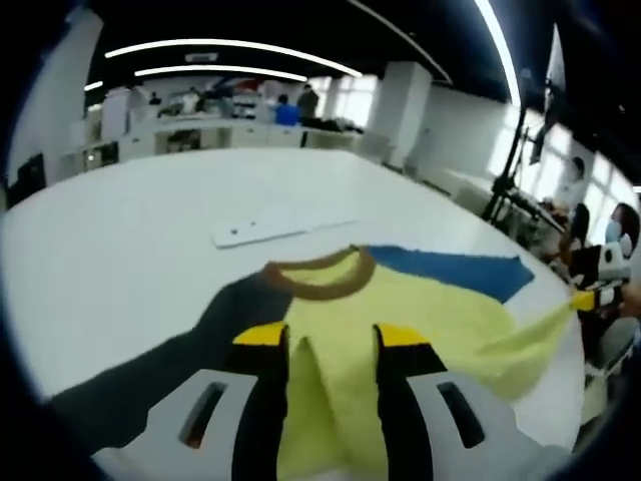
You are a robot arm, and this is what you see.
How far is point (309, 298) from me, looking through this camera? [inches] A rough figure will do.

Approx. 8 in.

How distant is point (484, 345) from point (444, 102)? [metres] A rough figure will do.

Approx. 5.00 m.

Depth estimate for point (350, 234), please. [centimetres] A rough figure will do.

Approx. 32 cm.

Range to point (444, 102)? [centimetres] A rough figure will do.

Approx. 345 cm.

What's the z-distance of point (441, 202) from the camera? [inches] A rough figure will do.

Approx. 24 in.

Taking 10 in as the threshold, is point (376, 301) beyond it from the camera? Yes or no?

No.

